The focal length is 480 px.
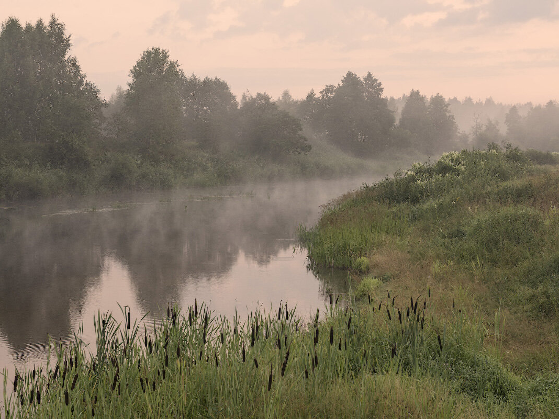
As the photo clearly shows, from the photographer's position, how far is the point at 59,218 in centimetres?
2624

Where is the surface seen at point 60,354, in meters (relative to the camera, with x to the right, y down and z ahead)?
(-2.06, 1.36, 4.52)

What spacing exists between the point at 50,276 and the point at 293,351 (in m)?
11.7

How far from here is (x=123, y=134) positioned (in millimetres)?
60571

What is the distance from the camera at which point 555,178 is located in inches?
618

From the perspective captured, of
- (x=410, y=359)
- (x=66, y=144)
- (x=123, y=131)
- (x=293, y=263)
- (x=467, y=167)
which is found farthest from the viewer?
(x=123, y=131)

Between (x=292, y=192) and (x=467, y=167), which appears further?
(x=292, y=192)

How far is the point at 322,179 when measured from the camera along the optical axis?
206ft

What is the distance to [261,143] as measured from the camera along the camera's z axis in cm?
6923

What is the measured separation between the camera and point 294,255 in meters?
17.1

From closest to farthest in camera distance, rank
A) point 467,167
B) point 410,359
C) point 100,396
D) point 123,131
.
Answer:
point 100,396, point 410,359, point 467,167, point 123,131

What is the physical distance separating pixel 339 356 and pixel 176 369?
184 centimetres

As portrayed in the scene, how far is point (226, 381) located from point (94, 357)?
13.0 ft

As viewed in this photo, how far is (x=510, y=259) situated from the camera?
412 inches

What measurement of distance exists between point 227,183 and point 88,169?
15914 millimetres

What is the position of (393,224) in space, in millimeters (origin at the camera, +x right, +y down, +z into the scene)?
(3698, 493, 15669)

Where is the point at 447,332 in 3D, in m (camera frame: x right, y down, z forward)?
(2.14, 1.57, 6.16)

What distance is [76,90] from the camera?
60649 millimetres

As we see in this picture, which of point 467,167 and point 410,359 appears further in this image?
point 467,167

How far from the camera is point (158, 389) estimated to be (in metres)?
3.82

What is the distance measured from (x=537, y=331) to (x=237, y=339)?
4800 millimetres

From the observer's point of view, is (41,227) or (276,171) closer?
(41,227)

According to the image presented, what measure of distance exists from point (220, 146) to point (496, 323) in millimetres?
65055
